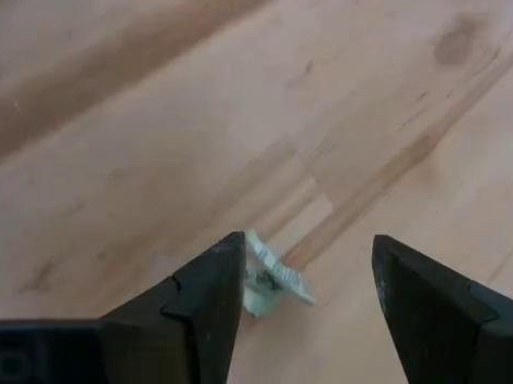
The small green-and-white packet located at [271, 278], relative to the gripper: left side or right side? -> left
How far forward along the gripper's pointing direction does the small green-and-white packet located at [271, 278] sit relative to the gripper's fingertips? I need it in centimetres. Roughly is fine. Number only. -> 3
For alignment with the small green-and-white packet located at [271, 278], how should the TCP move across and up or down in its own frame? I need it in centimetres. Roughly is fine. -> left 1 / down 3
